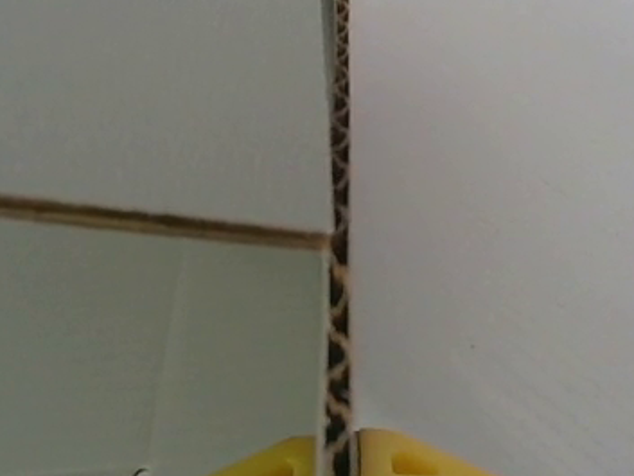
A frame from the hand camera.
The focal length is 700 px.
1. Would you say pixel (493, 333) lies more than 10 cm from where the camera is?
Yes
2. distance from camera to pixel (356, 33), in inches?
10.0 in
